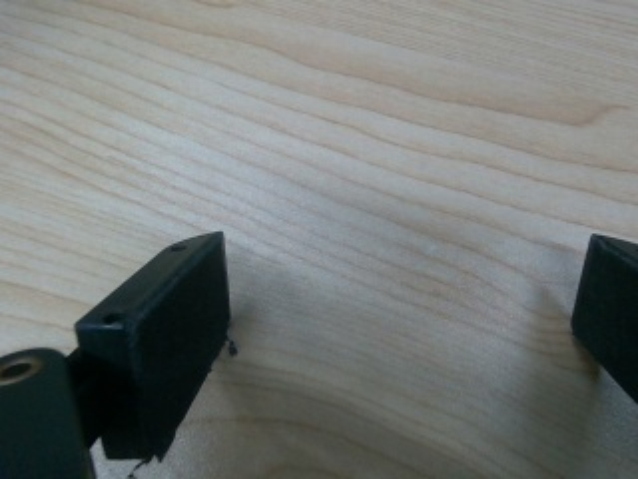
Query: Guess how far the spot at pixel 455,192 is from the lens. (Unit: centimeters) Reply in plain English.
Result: The depth of the spot at pixel 455,192 is 11.5 centimeters.
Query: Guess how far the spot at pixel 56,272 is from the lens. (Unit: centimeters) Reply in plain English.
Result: The depth of the spot at pixel 56,272 is 11.4 centimeters.
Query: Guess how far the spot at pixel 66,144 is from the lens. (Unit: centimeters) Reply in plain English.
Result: The depth of the spot at pixel 66,144 is 13.4 centimeters.
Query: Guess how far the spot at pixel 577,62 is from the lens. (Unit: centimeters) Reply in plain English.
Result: The depth of the spot at pixel 577,62 is 13.3 centimeters.
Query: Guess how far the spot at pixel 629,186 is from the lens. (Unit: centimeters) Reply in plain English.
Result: The depth of the spot at pixel 629,186 is 11.1 centimeters.
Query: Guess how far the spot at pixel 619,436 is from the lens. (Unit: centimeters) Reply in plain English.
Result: The depth of the spot at pixel 619,436 is 8.4 centimeters.
